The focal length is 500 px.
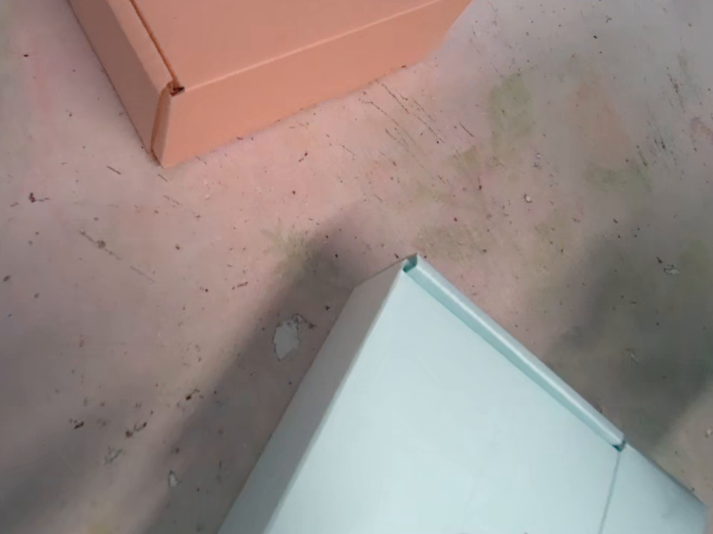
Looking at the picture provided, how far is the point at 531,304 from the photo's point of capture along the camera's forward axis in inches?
9.94

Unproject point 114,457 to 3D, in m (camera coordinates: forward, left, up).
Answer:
(0.152, 0.080, -0.058)

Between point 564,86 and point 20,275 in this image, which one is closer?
point 20,275

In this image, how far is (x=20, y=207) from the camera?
0.154 metres

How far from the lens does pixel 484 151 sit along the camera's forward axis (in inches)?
10.31

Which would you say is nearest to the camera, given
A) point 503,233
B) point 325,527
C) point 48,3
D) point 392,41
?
point 325,527

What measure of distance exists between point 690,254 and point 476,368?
0.681ft

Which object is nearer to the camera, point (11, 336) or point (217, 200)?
point (11, 336)

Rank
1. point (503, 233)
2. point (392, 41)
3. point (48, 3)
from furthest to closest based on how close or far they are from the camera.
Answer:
point (503, 233)
point (392, 41)
point (48, 3)

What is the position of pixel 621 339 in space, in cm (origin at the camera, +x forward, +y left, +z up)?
(27.6, -13.0, -3.5)

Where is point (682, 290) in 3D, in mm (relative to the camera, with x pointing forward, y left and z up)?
(307, -174, -13)

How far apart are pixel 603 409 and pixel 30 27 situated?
29.1cm

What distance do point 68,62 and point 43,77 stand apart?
0.011 meters

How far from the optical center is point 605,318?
0.274 metres

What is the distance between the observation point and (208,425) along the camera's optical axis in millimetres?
169

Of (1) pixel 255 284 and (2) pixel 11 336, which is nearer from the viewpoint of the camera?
(2) pixel 11 336

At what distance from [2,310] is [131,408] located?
0.051 meters

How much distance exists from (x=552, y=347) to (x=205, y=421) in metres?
0.167

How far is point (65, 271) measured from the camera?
0.515 feet

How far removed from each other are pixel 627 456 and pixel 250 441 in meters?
0.137

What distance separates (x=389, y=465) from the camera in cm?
15.3

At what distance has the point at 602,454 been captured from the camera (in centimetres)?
19.2

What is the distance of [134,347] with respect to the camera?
162mm
